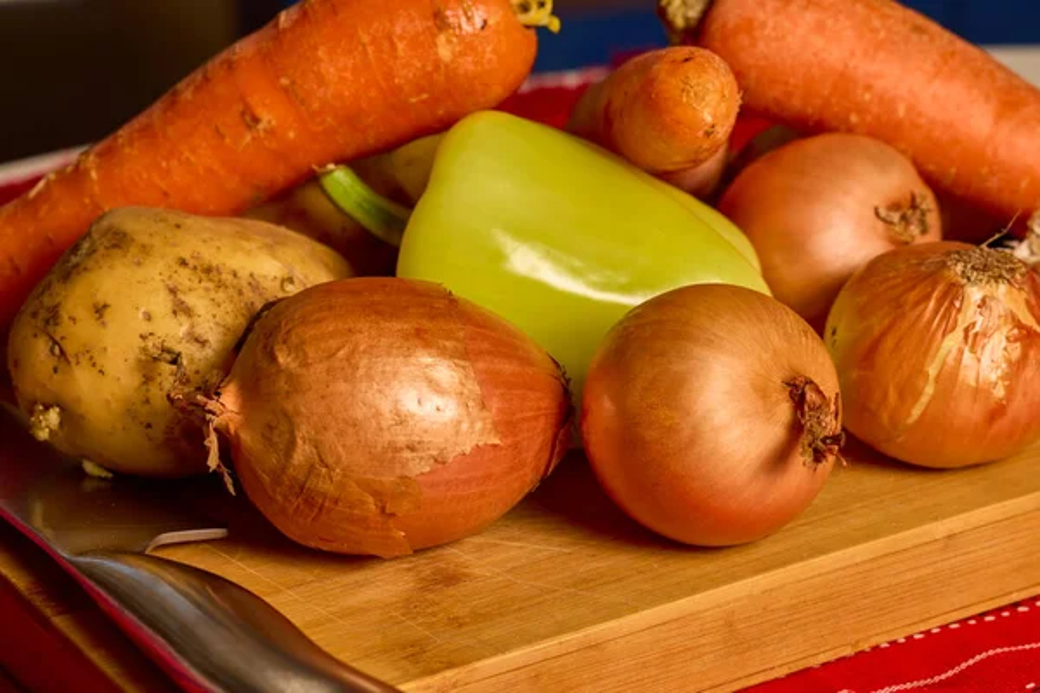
**Question:** Which one is farther, camera-wise: the onion at (389, 416) or the pepper stem at (364, 205)?
**Answer:** The pepper stem lies farther out.

**Question:** Tell me how wide the onion at (389, 416) is.
**Answer:** Looks like 64 millimetres.

**Question:** Measure the width of the pepper stem at (364, 205) from the image.
**Answer:** 10 millimetres or so.

**Question:** Tell me the distance from the camera to the carrot at (663, 110).
**Answer:** I'd say 554 millimetres.

**Question:** What does the carrot at (663, 110) measure across?
**Answer:** I'd estimate 35 millimetres.

